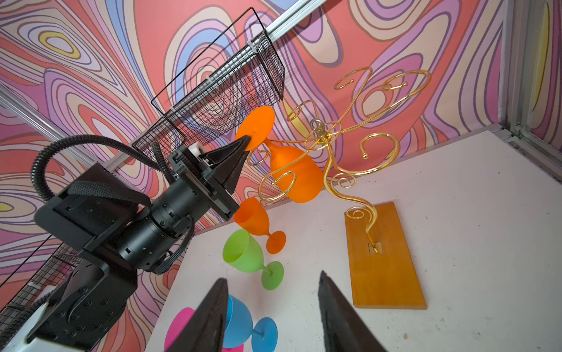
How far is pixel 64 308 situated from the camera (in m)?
0.188

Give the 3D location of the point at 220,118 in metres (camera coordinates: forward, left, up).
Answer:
(0.615, 0.153, 0.168)

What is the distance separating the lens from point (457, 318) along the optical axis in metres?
0.316

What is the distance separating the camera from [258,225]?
545mm

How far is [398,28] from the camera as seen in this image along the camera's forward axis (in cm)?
42.1

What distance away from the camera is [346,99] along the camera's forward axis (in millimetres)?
526

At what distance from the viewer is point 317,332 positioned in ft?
1.356

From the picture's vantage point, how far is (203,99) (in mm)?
585

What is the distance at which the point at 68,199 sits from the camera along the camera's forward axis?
0.597 ft

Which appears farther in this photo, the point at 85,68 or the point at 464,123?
the point at 85,68

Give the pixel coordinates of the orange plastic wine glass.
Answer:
(300, 178)

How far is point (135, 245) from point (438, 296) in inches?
18.94

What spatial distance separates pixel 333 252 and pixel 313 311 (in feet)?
0.445

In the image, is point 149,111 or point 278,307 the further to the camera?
point 149,111

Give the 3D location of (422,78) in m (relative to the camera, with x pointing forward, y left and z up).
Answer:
(0.470, -0.368, 0.217)

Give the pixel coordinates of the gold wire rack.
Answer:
(372, 222)

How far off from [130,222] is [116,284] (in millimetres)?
63

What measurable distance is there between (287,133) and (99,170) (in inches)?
19.09

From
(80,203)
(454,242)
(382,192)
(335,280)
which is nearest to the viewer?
(80,203)
